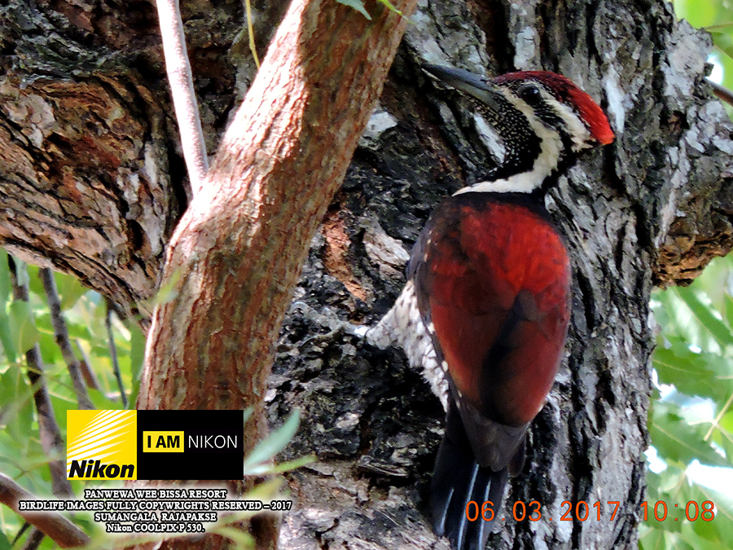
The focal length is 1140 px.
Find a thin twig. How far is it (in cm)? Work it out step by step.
Position in the image: (41, 398)
Edge pixels: (10, 256), (63, 495)
Span in the image = √((63 − 10)² + (495 − 256)²) = 245 px
True span ≈ 13.0 cm
Depth = focal length × true span / span in the image = 1140 × 13.0 / 245 = 60.5 cm
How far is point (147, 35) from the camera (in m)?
0.534
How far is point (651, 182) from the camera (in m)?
0.595
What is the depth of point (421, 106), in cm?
55.7
